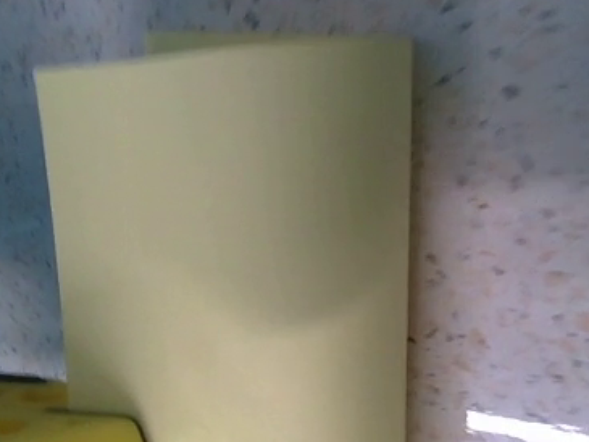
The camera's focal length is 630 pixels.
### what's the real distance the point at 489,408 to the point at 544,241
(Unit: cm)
4.0

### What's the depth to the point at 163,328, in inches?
5.7

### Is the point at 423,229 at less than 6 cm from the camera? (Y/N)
N.

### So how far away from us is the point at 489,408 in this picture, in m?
0.129

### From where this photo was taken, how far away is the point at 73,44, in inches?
7.7

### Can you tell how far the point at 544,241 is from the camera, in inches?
4.5

